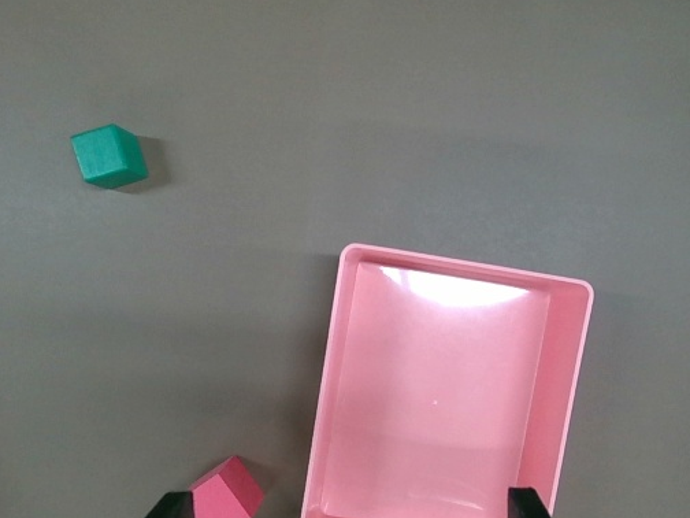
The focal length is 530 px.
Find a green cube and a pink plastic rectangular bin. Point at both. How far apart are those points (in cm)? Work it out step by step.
Green cube: at (107, 151), depth: about 54.2 cm
Pink plastic rectangular bin: at (455, 356), depth: about 59.5 cm
Offset across the image: about 42.4 cm
Depth offset = 59.5 - 54.2 = 5.3 cm
Distance = sqrt(offset across the image^2 + depth offset^2) = sqrt(42.4^2 + 5.3^2) = 42.7 cm
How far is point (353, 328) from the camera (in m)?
0.595
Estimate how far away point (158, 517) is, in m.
0.131
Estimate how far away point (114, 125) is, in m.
0.543
